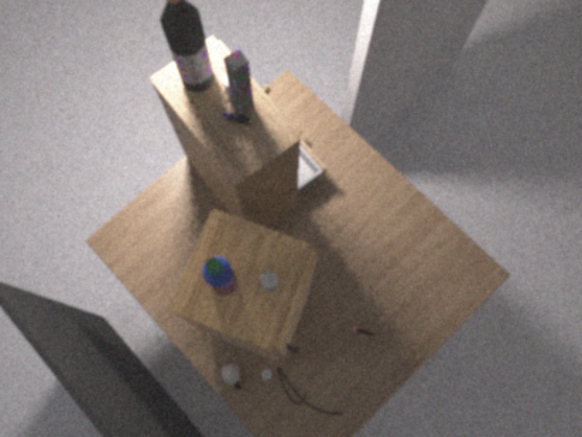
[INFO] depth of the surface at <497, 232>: 260 centimetres.
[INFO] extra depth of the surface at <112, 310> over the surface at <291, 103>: 57 centimetres.
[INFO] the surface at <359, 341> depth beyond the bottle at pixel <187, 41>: 50 centimetres.
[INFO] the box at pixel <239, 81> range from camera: 120 centimetres.
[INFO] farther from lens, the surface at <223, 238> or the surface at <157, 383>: The surface at <157, 383>.
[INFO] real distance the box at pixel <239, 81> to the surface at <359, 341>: 90 centimetres.
